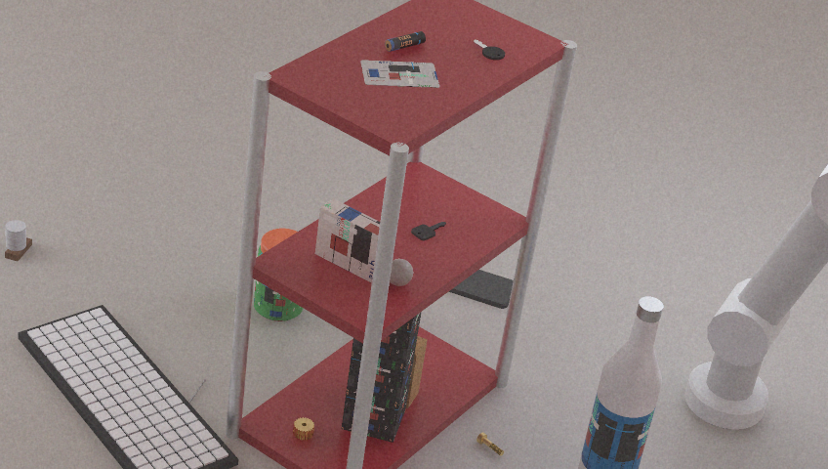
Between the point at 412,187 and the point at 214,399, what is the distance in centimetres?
39.0

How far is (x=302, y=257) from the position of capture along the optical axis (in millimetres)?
2054

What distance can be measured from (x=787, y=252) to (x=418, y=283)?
0.496m

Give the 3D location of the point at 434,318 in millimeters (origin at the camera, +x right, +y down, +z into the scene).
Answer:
(31, 122, 2445)

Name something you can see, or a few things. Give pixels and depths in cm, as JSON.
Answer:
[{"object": "key", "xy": [490, 51], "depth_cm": 198.3}, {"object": "battery", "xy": [405, 41], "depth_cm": 196.0}]

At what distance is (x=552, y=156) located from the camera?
6.937 feet

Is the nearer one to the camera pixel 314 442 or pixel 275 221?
pixel 314 442

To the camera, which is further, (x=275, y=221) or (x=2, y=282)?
(x=275, y=221)

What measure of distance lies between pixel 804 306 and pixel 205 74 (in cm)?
109.4

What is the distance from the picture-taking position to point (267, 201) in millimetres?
2630

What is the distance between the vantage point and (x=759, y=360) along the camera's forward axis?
2.245 meters

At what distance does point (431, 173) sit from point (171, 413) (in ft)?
1.533

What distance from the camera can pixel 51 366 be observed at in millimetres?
2235

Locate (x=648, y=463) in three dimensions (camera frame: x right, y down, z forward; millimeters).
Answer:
(315, 308, 2248)

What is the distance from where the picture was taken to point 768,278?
2198mm

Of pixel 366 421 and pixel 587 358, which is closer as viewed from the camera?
pixel 366 421

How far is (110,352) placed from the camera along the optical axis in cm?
226.9

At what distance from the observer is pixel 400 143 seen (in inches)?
70.91
